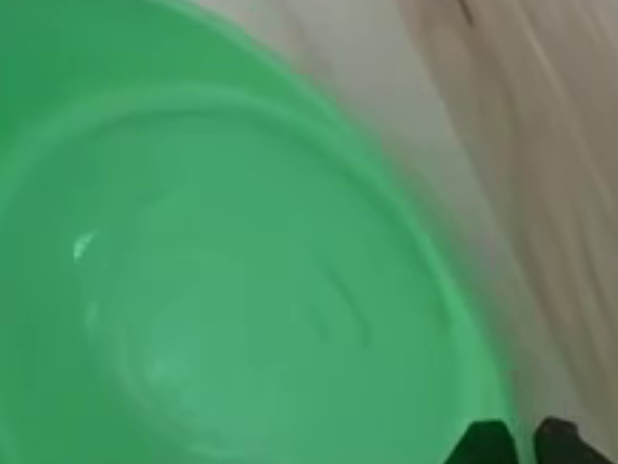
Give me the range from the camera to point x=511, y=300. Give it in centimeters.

14.5 cm or so.

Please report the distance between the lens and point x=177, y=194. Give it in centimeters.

Somewhere near 15.3 cm.

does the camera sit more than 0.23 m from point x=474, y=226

no

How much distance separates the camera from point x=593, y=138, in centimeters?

Maybe 13.9 cm.

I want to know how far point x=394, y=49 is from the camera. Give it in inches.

About 6.1 in.

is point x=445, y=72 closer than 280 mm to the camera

yes

